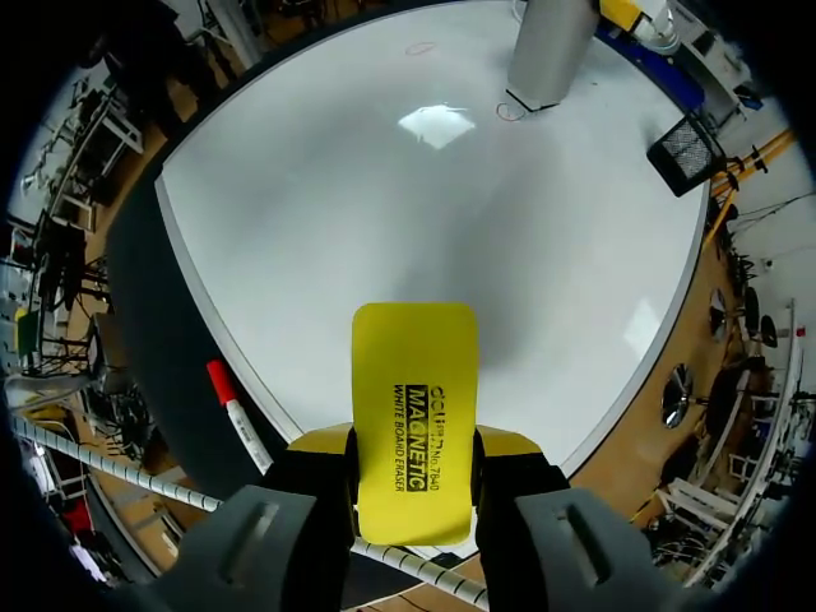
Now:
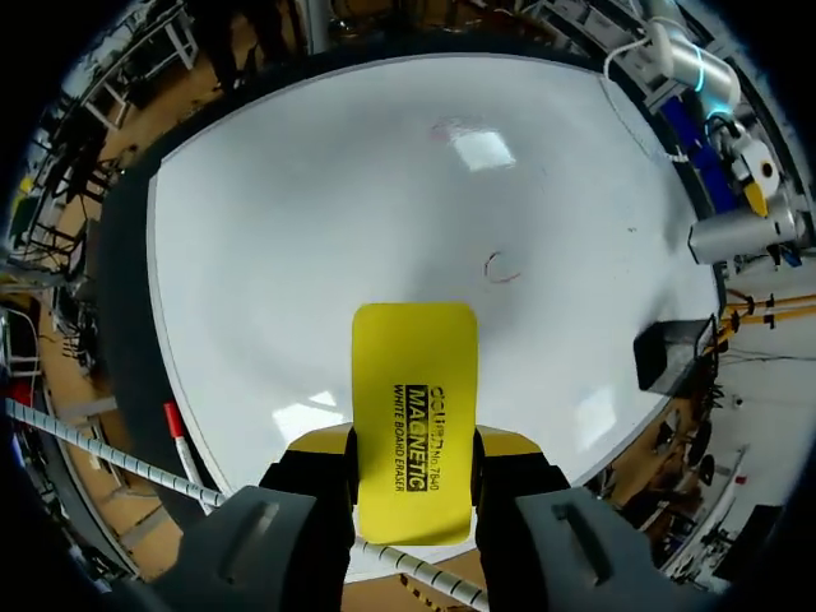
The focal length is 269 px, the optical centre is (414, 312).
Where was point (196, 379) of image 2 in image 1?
[243, 306]
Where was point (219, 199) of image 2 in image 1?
[238, 148]
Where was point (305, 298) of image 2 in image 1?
[353, 170]
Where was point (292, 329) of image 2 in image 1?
[348, 197]
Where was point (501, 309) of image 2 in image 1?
[527, 136]
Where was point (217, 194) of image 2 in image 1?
[234, 147]
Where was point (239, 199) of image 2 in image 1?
[258, 139]
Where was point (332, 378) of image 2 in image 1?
[405, 223]
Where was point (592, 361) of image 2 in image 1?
[623, 170]
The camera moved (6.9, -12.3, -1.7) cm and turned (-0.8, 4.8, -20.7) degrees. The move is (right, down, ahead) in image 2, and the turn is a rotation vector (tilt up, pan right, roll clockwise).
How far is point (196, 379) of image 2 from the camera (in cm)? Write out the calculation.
In image 1: (243, 306)
Lens distortion: too large to triangulate
Depth ~ 19.0 cm
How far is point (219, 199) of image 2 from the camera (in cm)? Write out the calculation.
In image 1: (238, 148)
Lens distortion: too large to triangulate
Depth ~ 20.5 cm
